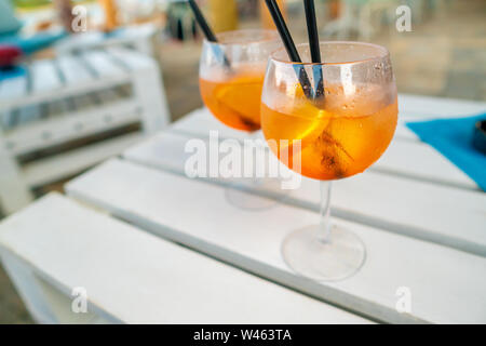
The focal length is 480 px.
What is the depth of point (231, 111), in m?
0.485
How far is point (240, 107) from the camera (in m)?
0.479
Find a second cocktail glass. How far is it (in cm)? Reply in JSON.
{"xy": [238, 92], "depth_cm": 47.6}
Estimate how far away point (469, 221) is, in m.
0.455
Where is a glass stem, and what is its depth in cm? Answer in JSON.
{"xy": [324, 212], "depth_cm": 43.8}
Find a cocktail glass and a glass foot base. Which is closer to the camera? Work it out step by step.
Cocktail glass: at (328, 140), depth ≈ 36.7 cm
Glass foot base: at (324, 253), depth ≈ 44.1 cm
Comparison: 36.7 < 44.1
Answer: cocktail glass
